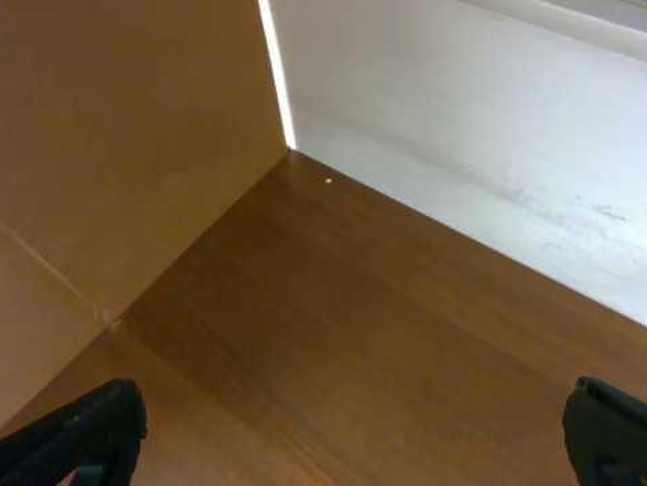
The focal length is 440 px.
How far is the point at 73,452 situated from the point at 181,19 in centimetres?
59.0

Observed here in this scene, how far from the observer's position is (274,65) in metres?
0.71

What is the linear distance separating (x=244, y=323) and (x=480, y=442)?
1.181 ft

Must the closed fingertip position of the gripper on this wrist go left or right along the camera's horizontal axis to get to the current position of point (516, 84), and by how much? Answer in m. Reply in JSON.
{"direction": "right", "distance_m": 0.213}

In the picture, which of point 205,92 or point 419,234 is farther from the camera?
point 419,234

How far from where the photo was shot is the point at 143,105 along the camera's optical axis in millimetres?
568

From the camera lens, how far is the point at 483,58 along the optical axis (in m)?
0.48

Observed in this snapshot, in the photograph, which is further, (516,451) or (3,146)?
(516,451)

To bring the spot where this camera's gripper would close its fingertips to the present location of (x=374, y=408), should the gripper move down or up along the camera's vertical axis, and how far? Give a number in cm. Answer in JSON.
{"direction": "down", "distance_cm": 18.3}

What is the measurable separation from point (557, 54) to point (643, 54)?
78 millimetres

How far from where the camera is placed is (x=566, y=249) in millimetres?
599

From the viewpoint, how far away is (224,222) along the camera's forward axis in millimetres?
758

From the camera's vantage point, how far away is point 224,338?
25.22 inches

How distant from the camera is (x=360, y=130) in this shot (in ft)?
2.28

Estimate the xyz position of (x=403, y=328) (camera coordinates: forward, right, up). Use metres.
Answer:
(0.631, 0.118, -0.125)

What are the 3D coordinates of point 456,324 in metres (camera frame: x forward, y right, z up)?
(0.628, 0.195, -0.120)

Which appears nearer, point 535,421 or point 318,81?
point 535,421

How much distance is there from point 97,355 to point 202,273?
0.18 meters

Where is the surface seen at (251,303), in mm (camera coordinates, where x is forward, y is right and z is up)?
(670, -107, -90)

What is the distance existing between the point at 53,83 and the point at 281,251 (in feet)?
1.21

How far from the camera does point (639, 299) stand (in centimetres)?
57.8

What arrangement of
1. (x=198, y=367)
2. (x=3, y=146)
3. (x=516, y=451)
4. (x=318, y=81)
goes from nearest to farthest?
(x=3, y=146) < (x=516, y=451) < (x=198, y=367) < (x=318, y=81)

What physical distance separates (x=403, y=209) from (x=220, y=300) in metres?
0.33

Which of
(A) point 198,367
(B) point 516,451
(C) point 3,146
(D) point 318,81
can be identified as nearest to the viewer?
(C) point 3,146

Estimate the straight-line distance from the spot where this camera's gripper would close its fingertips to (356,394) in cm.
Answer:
51.8

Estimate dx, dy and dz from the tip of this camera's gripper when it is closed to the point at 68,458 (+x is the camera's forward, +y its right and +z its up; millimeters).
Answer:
(-19, -50, -2)

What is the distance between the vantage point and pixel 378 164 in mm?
725
